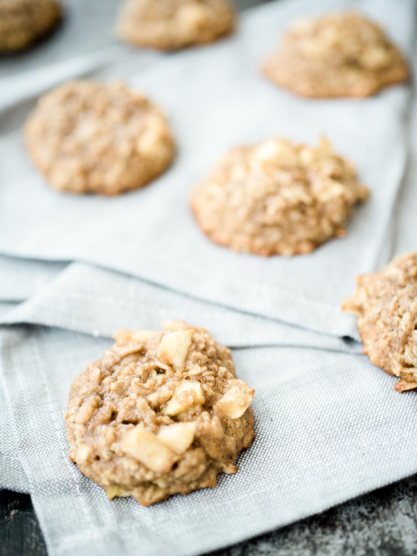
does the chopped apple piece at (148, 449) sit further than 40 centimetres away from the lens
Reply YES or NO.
NO
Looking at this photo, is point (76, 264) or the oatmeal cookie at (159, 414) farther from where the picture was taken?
Point (76, 264)
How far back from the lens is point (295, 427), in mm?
279 millimetres
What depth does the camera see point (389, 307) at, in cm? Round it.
29 centimetres
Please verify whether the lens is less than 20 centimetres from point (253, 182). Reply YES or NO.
NO
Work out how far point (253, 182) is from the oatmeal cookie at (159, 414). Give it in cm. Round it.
12 centimetres
